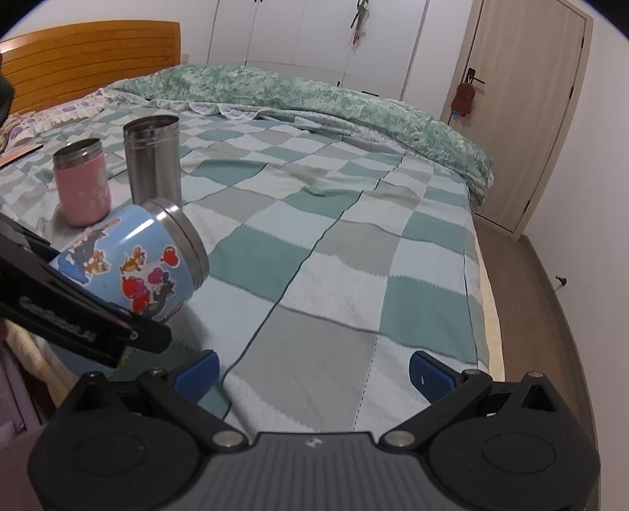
How far does the spot at (282, 184) sit from the spot at (113, 227)?
[A] 39.5 centimeters
[B] 26.1 centimeters
Answer:
A
If you stretched a string from the spot at (529, 320) straight to the spot at (151, 342), how long would it be?
[A] 159.8 centimeters
[B] 321.9 centimeters
Answer:
A
How far does the camera sit from the spot at (529, 320)?
[A] 427.3 centimeters
[B] 226.7 centimeters
[C] 805.4 centimeters
[D] 120.3 centimeters
Answer:
D
Could you tell me how far apart the spot at (128, 223) and the spot at (129, 320) really are?
[A] 2.6 centimeters
[B] 9.8 centimeters
[C] 6.3 centimeters
[D] 4.1 centimeters
Answer:
C
Which one's nearer, the spot at (465, 274) or the spot at (151, 342)?
[A] the spot at (465, 274)
[B] the spot at (151, 342)
Answer:
B
Report the depth value at the spot at (129, 320).
[A] 12.5 centimeters
[B] 8.0 centimeters
Answer:
A
Depth-wise, how much farther is the spot at (282, 184) than the spot at (113, 227)?
[A] 36.3 centimeters
[B] 174.2 centimeters
[C] 79.5 centimeters
Answer:
A
depth of the spot at (128, 223)
[A] 29.9 centimeters
[B] 7.4 centimeters
[C] 14.9 centimeters
Answer:
C
